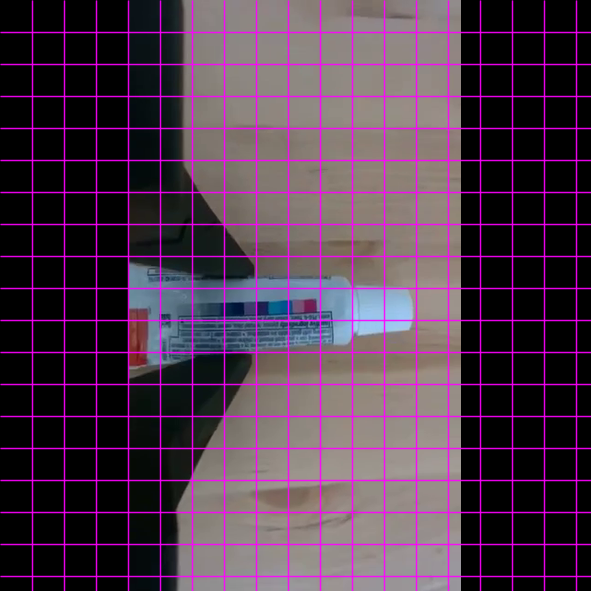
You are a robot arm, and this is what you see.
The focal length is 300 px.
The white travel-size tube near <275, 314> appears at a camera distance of 92 mm.
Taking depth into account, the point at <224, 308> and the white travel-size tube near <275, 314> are 16 mm apart.
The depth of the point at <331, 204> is 113 mm.
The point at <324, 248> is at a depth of 112 mm.
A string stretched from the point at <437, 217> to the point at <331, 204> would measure 42 mm.
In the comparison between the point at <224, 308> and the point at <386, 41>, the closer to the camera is the point at <224, 308>.
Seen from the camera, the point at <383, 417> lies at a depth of 111 mm.
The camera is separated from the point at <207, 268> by 84 mm.
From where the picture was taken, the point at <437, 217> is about 116 mm away.
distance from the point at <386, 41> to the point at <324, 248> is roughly 88 mm
